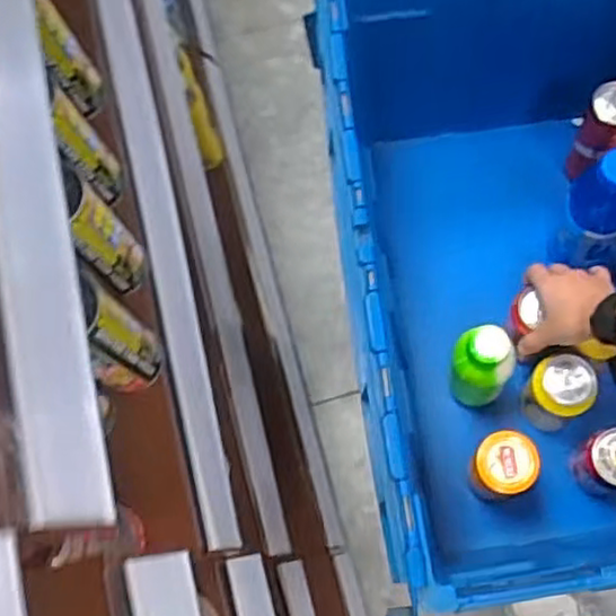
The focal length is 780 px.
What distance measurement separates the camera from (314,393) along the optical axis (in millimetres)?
1320

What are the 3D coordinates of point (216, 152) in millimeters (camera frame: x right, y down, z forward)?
(-150, -258, 1321)

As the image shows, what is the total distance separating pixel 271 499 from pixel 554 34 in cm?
68.6

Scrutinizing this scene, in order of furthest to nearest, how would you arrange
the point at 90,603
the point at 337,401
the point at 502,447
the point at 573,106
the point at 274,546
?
1. the point at 337,401
2. the point at 274,546
3. the point at 573,106
4. the point at 502,447
5. the point at 90,603

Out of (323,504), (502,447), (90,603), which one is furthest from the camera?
(323,504)

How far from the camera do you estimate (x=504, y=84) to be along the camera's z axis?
0.878 meters

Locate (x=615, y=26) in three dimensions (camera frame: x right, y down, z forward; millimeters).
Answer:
(324, -297, 804)

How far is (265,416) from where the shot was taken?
1.211 meters

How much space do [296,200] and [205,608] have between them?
952 mm

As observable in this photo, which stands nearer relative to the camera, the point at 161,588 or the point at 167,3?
the point at 161,588

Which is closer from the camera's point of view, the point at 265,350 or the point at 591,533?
the point at 591,533

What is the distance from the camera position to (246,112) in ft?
4.908

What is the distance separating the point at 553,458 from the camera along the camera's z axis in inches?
33.64

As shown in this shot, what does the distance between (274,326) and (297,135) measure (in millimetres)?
381

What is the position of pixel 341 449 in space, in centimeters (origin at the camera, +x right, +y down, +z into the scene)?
(5.6, 23.4, 128.9)

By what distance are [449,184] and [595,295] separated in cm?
29.6

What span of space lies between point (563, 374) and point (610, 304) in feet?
0.465

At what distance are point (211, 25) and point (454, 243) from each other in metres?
0.811

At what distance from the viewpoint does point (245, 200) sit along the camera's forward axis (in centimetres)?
139.6

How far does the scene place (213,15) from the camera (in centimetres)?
155.7

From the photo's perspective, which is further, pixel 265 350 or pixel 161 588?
pixel 265 350

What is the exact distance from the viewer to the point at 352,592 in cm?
113.9

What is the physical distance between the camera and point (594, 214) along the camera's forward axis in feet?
2.528
